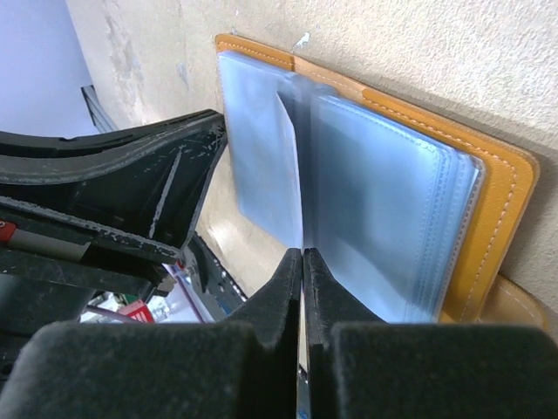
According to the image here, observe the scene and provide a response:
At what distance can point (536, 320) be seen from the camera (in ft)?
0.333

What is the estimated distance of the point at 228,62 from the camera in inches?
6.99

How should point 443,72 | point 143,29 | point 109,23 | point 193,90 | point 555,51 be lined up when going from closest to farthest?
point 555,51 → point 443,72 → point 193,90 → point 143,29 → point 109,23

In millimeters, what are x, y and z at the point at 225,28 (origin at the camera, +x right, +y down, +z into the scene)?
(-26, -89, 189)

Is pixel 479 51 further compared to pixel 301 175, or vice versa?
pixel 301 175

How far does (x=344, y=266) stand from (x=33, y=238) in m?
0.126

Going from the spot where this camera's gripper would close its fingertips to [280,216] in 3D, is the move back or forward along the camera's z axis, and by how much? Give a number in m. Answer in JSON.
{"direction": "forward", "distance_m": 0.046}

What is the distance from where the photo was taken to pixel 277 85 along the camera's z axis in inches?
6.19

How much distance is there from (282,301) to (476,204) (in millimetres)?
59

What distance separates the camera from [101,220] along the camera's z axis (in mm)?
183

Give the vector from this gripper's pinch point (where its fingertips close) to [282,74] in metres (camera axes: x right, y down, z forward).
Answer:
(-0.008, -0.072, 0.005)

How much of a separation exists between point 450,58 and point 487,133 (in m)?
0.022

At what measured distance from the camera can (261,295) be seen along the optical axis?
9.6cm

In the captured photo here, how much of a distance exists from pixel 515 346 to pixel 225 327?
0.026 metres

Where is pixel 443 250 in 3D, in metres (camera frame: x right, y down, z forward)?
(0.050, 0.012, 0.112)

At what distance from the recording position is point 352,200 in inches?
5.49

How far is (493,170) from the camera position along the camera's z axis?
0.092 m

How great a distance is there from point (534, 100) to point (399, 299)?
0.265ft

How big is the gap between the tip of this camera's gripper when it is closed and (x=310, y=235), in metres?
0.026

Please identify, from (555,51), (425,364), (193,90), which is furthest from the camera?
(193,90)

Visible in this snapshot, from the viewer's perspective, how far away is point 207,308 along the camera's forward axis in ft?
1.554

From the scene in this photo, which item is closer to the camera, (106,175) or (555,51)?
(555,51)

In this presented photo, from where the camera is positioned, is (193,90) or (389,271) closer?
(389,271)

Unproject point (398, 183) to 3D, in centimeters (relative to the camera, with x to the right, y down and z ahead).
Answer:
(3.8, -0.8, 11.7)

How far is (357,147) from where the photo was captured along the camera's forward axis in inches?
4.99

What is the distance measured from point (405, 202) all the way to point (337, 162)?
0.032 m

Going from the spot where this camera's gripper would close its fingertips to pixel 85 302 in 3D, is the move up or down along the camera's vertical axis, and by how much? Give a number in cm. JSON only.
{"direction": "down", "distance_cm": 2.8}
